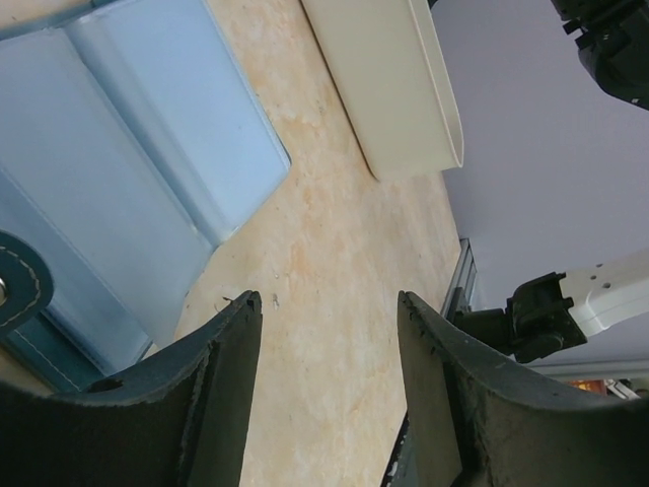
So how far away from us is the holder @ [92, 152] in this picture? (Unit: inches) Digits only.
5.5

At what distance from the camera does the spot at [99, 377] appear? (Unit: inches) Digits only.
5.2

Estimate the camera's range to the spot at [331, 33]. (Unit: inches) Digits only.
13.7

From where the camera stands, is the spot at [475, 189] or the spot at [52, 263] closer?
spot at [52, 263]

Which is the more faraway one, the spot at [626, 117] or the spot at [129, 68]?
spot at [626, 117]

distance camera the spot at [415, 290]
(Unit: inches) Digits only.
18.9

